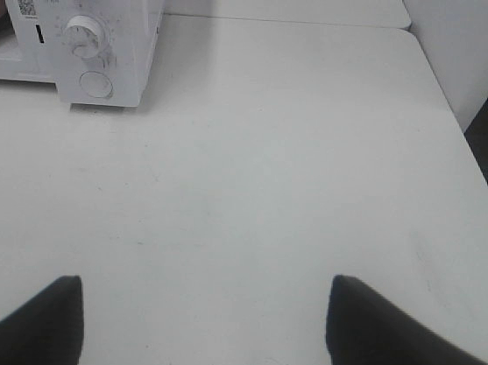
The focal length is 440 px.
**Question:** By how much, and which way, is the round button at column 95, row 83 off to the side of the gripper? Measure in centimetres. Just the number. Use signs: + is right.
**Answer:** -11.7

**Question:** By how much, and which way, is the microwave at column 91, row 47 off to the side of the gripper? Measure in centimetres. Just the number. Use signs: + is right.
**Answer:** -10.8

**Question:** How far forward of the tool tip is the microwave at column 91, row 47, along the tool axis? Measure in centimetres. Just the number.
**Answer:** 36.4

